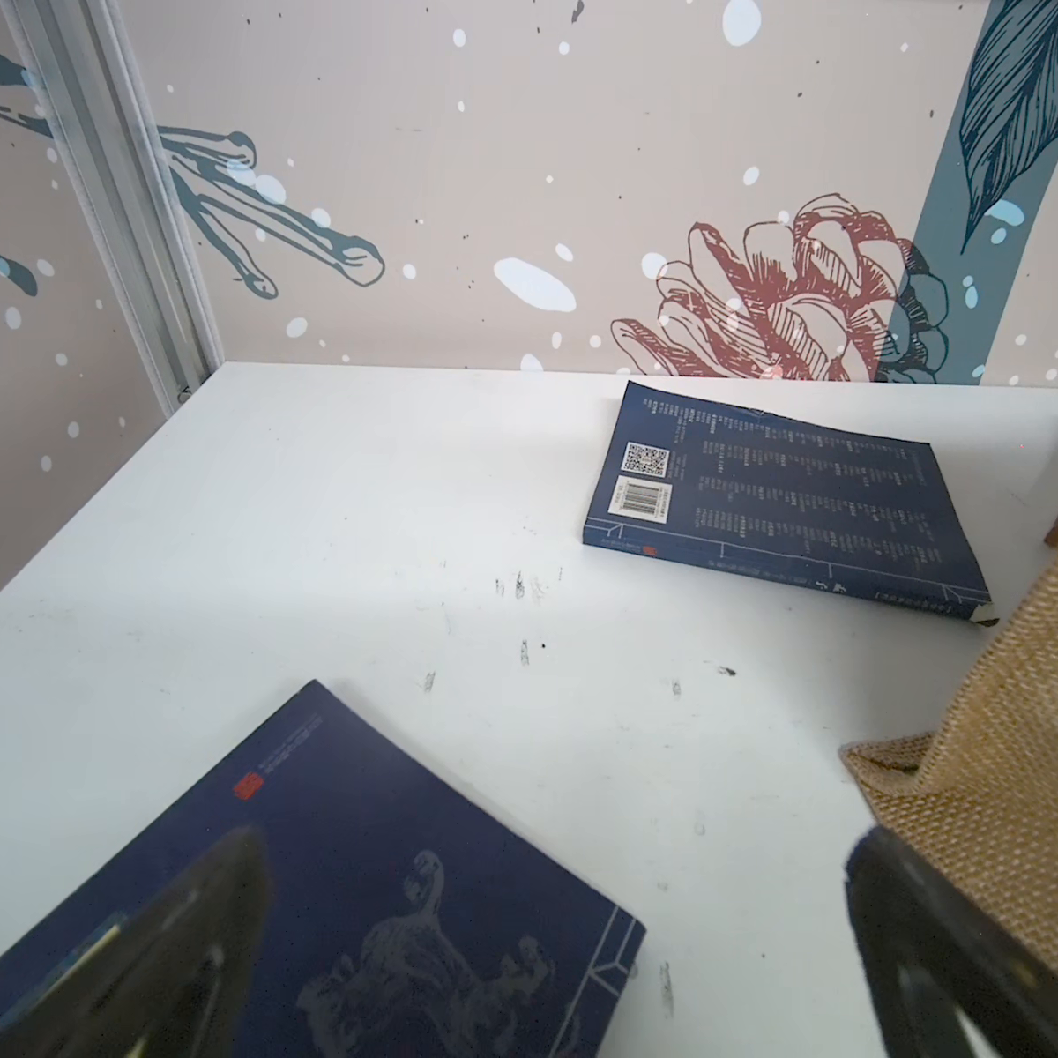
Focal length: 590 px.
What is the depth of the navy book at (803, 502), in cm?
29.8
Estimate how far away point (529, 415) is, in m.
0.397
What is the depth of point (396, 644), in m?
0.252
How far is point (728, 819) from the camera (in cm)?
20.0
